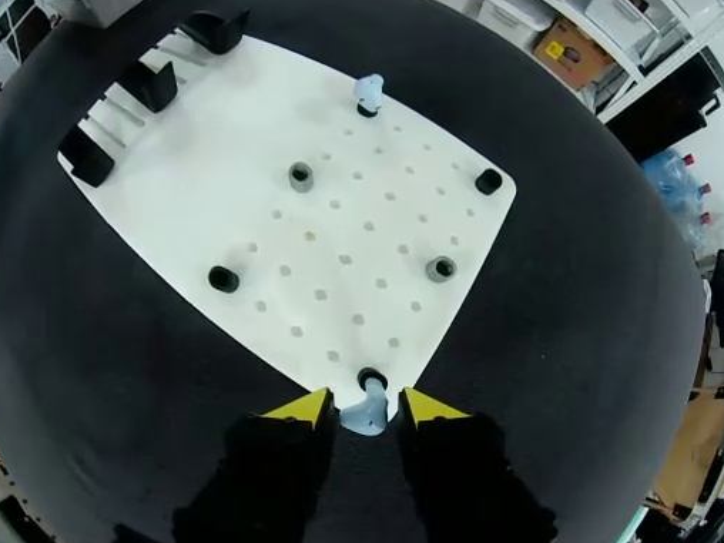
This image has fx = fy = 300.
Does the earbud seen at (362, 418) appear deeper in the image than the point at (315, 386)? -> No
From the viewpoint of this shot, is the point at (596, 201) under 0.32 metres away? -> Yes
What is the direct line distance between the point at (520, 87) and the earbud seen at (362, 418) in m? Tell me briefly. -> Best guess: 0.256 metres.
Are the camera and the point at (395, 218) separated by more than 0.3 metres? -> No
